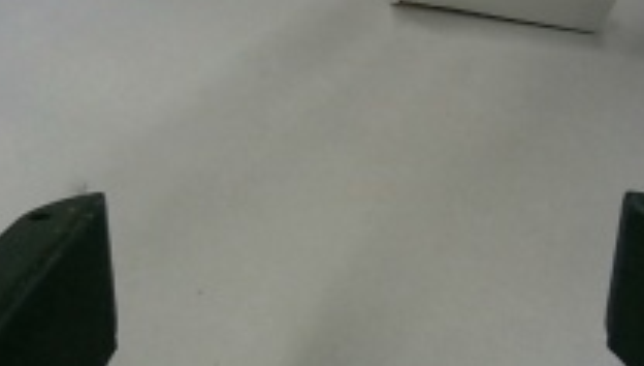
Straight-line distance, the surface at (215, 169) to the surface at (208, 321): 5.2 centimeters.
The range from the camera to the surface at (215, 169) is 20.1 centimeters.
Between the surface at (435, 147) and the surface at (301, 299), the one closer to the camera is the surface at (301, 299).
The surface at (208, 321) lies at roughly 16.7 centimeters from the camera.
